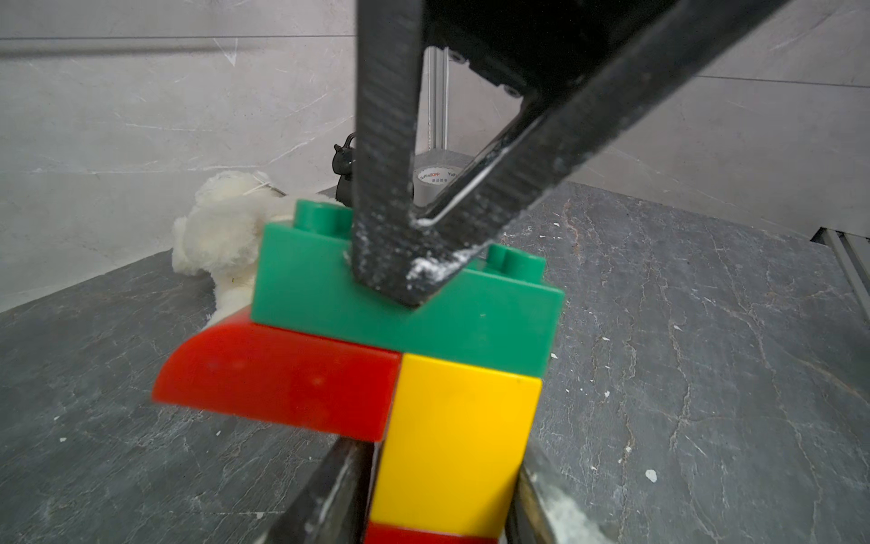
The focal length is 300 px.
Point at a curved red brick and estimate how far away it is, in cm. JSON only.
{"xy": [282, 376], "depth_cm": 6.4}
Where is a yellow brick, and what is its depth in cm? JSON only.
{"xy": [456, 442], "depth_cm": 6.9}
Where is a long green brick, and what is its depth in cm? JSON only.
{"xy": [404, 325], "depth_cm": 6.5}
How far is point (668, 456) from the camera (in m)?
0.211
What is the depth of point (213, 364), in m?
0.062
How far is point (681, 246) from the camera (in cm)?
42.3
